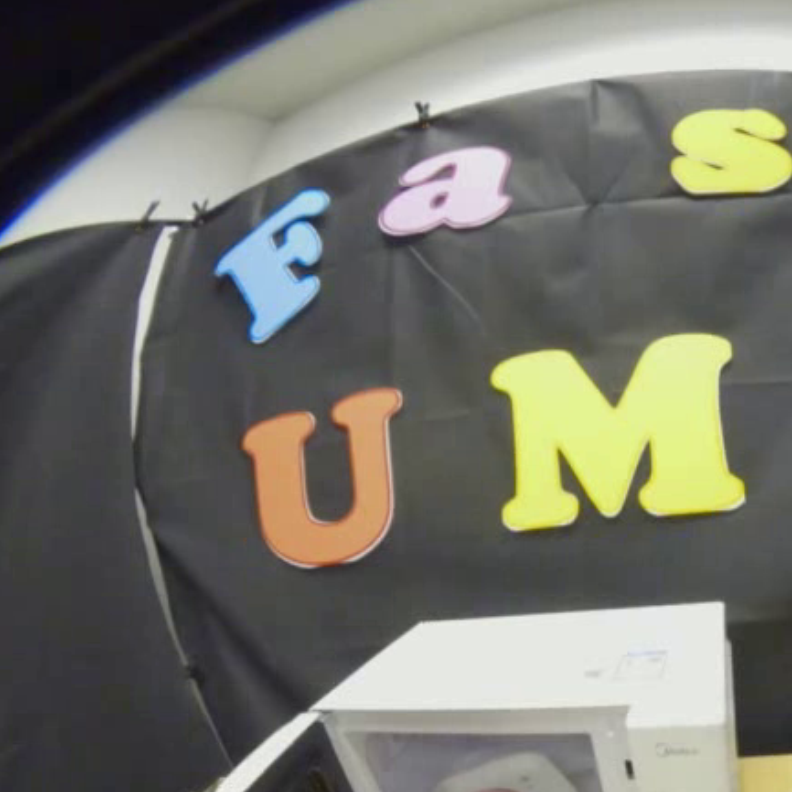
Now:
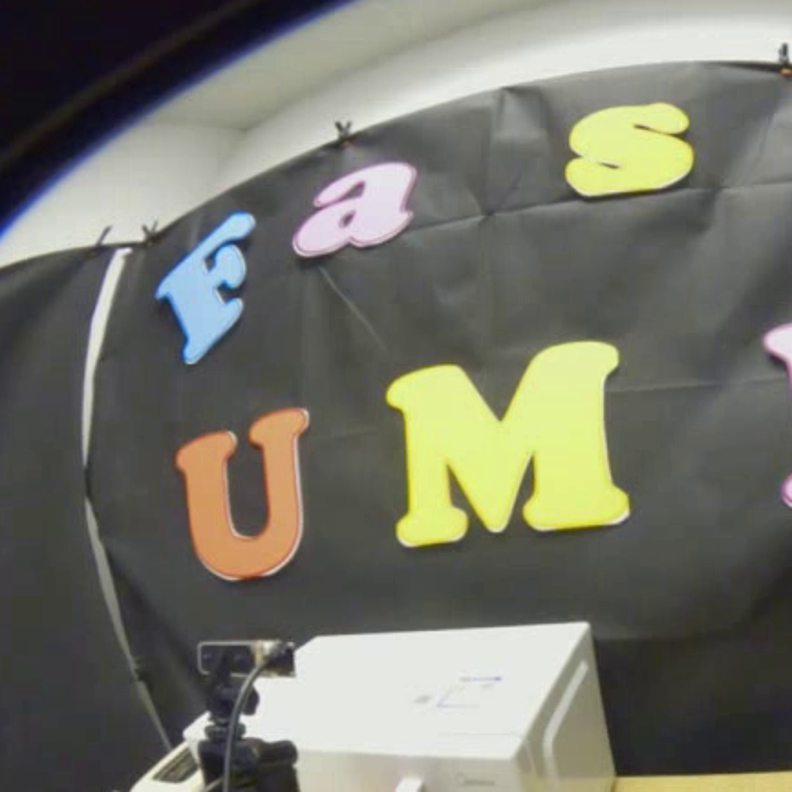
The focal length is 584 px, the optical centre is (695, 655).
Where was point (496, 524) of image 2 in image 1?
[610, 508]
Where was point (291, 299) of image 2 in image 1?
[378, 278]
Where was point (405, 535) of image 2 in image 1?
[511, 519]
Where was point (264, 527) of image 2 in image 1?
[347, 511]
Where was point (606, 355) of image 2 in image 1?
[719, 348]
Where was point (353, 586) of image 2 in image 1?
[448, 572]
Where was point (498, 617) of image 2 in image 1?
[619, 600]
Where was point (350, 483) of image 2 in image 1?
[446, 467]
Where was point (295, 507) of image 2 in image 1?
[385, 490]
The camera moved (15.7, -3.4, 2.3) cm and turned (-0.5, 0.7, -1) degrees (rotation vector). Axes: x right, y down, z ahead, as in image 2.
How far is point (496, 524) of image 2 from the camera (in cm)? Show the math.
In image 1: (610, 508)
Lens distortion: too large to triangulate
Depth by eye: about 79.1 cm
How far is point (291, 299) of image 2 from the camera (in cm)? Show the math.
In image 1: (378, 278)
Lens distortion: too large to triangulate
Depth by eye: about 59.6 cm
